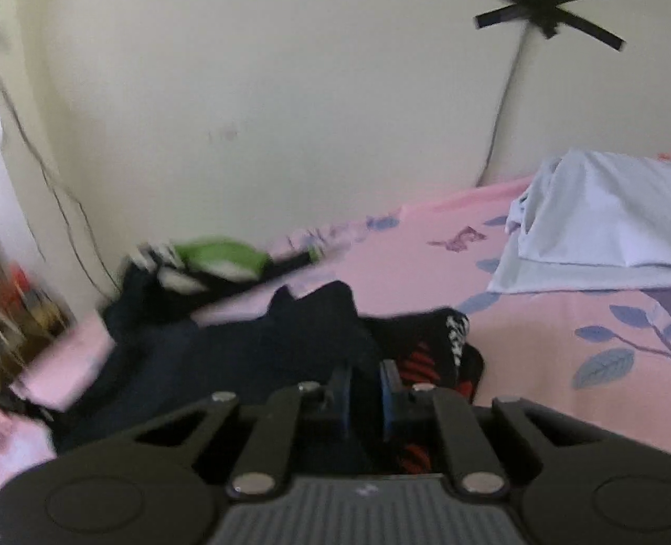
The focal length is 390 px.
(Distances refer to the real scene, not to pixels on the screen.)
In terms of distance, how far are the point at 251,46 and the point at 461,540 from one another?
63.9cm

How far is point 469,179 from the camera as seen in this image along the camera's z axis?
51.5cm

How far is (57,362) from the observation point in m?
0.583

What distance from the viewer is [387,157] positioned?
1.792 feet

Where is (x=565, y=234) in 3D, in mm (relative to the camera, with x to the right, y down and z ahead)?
(202, -35, 302)

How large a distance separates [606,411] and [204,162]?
0.687m

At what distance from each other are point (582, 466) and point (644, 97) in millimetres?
538

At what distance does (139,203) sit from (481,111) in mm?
698

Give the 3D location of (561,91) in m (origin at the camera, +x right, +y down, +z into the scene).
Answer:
(0.285, -0.239, 0.405)

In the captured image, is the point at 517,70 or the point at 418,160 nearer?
the point at 517,70

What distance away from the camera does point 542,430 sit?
2.79 inches

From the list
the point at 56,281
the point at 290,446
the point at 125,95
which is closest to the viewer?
the point at 290,446

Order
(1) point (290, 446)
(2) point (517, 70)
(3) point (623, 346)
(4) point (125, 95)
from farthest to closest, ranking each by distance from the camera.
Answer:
(4) point (125, 95)
(2) point (517, 70)
(3) point (623, 346)
(1) point (290, 446)

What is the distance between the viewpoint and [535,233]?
32.2 centimetres

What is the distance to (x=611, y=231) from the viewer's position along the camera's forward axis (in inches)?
10.56

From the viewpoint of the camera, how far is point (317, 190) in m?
0.613

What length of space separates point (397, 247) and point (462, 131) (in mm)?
188

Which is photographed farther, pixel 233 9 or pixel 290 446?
pixel 233 9

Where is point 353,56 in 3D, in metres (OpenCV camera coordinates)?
(0.020, -0.302, 0.488)

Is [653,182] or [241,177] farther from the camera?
[241,177]

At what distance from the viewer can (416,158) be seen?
0.532m

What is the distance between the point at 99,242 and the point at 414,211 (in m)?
0.812

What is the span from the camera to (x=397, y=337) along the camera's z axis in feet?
0.641
